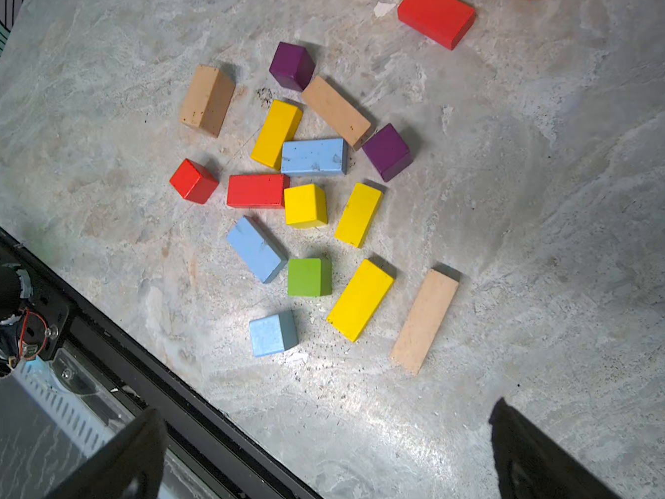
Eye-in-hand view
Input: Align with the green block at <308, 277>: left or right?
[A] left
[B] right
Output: A
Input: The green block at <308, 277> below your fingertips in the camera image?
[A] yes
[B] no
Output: B
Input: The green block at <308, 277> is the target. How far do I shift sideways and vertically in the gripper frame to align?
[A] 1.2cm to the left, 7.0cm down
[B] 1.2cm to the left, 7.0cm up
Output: A
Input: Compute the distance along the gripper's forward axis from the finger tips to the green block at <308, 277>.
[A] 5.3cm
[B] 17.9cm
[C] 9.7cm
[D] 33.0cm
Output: B
